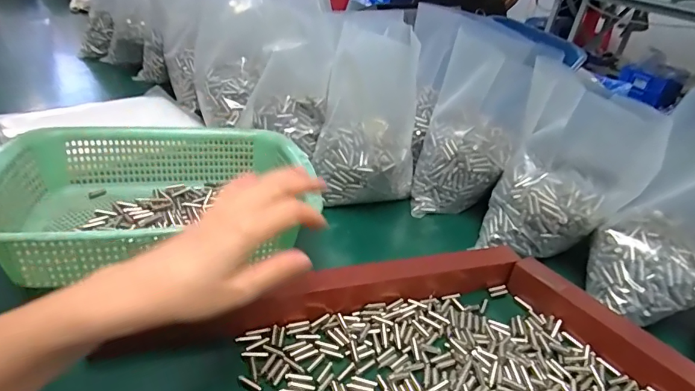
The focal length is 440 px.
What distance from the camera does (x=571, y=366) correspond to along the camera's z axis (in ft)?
1.26

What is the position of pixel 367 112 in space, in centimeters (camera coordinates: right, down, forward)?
(2.6, -11.2, 59.4)

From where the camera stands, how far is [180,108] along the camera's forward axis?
2.468 ft

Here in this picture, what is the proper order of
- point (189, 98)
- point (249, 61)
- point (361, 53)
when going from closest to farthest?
1. point (361, 53)
2. point (249, 61)
3. point (189, 98)

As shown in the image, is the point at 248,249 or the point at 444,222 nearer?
the point at 248,249

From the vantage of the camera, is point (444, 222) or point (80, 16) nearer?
point (444, 222)

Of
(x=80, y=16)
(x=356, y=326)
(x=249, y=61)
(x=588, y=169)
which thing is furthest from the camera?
(x=80, y=16)

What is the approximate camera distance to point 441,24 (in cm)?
58.6

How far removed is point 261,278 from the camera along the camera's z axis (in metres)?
0.29

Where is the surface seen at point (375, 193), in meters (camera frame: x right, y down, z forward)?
(0.035, -0.003, 0.554)

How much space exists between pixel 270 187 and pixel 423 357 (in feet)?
0.65

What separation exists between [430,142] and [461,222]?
0.367 feet

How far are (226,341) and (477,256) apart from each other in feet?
0.84

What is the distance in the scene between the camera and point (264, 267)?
0.953ft

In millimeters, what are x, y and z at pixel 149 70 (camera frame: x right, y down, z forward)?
(-377, -240, 840)

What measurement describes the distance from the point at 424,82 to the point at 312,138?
181 mm

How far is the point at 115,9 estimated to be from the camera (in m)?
0.90

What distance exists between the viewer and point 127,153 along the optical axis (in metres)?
0.52

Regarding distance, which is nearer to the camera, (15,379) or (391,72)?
(15,379)

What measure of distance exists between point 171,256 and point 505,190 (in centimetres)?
38.3

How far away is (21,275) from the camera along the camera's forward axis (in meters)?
0.35

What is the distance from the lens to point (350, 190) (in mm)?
545

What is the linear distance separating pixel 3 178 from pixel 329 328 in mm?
332
